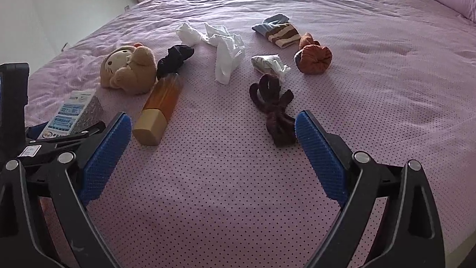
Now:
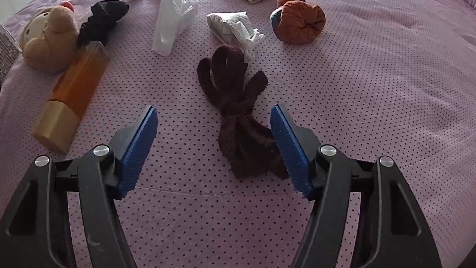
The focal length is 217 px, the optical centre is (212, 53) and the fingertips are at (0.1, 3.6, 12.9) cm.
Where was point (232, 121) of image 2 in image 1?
[273, 115]
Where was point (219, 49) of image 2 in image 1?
[263, 77]
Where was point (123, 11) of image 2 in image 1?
[190, 54]
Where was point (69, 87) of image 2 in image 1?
[161, 101]
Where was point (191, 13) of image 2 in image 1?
[240, 56]
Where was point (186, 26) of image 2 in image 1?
[237, 65]
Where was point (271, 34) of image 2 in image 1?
[295, 69]
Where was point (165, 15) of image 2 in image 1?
[222, 57]
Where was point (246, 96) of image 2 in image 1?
[281, 102]
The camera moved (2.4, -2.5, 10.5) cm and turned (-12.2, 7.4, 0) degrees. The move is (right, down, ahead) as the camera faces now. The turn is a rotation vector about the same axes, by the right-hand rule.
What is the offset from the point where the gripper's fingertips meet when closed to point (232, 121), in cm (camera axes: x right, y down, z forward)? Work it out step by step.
Match in image 1: (273, 115)
Lens distortion: small
With the camera's turn undone = (273, 115) rotated by (12.2, -7.4, 0) degrees = (242, 66)
Shift in y = 66 - 121 = -55 px
Pixels from centre = 66 - 53 = 13 px
Depth = (focal length · move down - pixels from centre · move ahead) / shift = (217 · (-2.5) - 13 · 10.5) / (-55) = (-542.5 - 136.5) / (-55) = -679 / (-55) = 12.3 cm
Right of the camera ≈ 1.2 cm
Down from the camera ≈ 4.0 cm
Offset = (right, down, depth) - fingertips = (1.2, 4.0, 12.3) - (0.1, 3.6, 12.9) = (1.1, 0.4, -0.6) cm
Between the fingers? yes
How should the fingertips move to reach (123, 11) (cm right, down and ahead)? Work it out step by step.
Match in image 1: (190, 54)
Lens distortion: too large to triangulate
Depth ≈ 24.3 cm
Right of the camera ≈ -10.8 cm
Down from the camera ≈ -5.1 cm
Offset = (right, down, depth) - fingertips = (-10.8, -5.1, 24.3) - (0.1, 3.6, 12.9) = (-10.9, -8.7, 11.4) cm
Between the fingers? no
